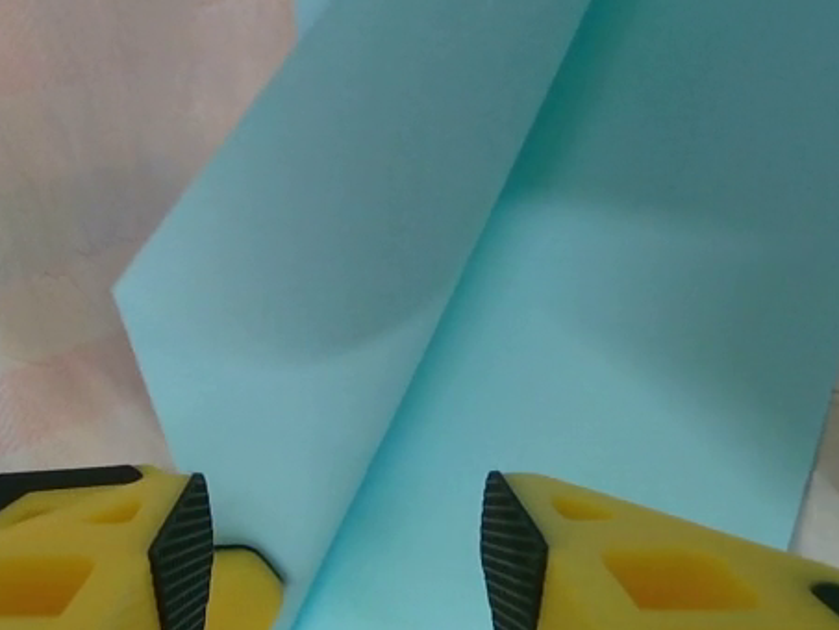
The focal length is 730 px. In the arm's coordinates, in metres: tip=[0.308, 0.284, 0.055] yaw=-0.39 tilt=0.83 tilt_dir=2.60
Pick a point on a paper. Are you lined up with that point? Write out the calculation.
Paper: pixel (636, 345)
Where the gripper would land, going straight down: (542, 383)
Gap right in the picture ≈ 0.014 m
Gap up in the picture ≈ 0.013 m
Picture right, in the arm's axes = (cos(yaw), sin(yaw)) = (cos(-0.39), sin(-0.39)) = (0.925, -0.380)
Picture up, in the arm's axes = (-sin(yaw), cos(yaw)) = (0.380, 0.925)
Move = gap right × picture right + gap up × picture up = 0.014 × (0.925, -0.380) + 0.013 × (0.380, 0.925) = (0.018, 0.007) m
Target = tip + move = (0.308, 0.284) + (0.018, 0.007) = (0.326, 0.291) m
Length of the move = √(0.018² + 0.007²) = 0.019 m
Lined up (within 0.02 m)? 0.019 < 0.02, so yes
